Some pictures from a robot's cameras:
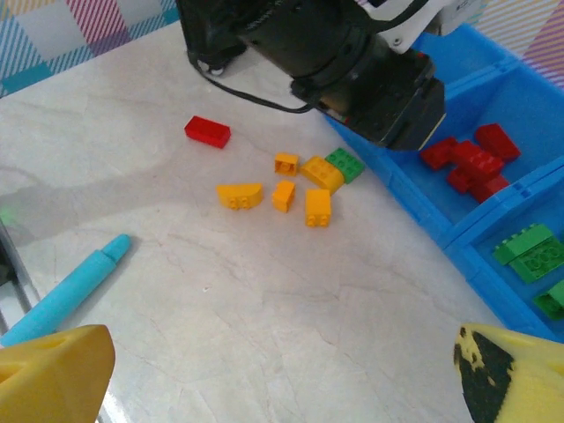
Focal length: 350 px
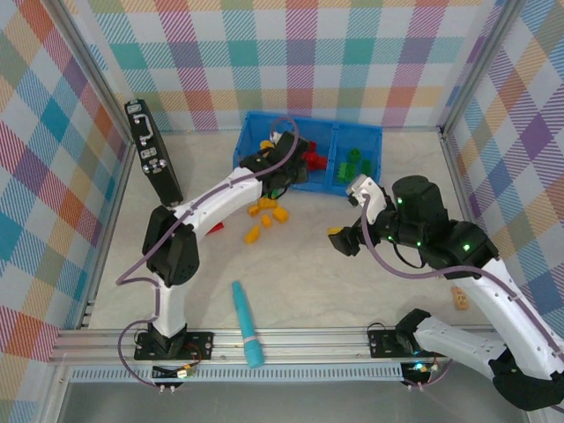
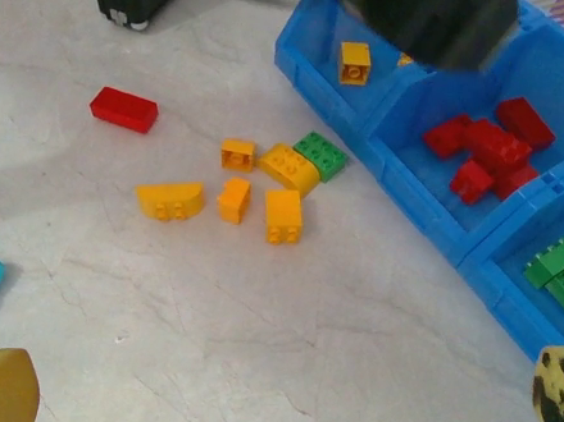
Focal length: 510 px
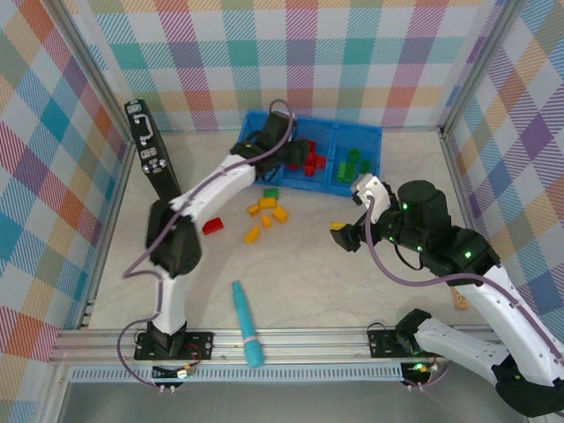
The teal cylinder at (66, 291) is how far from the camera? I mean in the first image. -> about 392 mm
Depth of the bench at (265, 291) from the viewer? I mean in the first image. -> about 425 mm
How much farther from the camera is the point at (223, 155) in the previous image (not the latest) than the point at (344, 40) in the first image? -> 305 mm
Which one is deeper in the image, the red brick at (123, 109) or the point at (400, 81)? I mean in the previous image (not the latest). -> the red brick at (123, 109)
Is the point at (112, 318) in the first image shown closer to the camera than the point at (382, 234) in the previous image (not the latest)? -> yes
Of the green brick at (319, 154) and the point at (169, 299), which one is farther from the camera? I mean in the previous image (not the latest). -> the green brick at (319, 154)
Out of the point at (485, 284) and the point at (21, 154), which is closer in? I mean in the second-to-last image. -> the point at (485, 284)
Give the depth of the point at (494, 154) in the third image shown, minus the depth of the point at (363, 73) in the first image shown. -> 271 mm
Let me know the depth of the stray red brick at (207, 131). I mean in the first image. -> about 525 mm
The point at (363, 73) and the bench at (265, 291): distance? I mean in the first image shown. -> about 283 mm
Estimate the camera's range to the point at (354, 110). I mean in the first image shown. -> about 250 mm
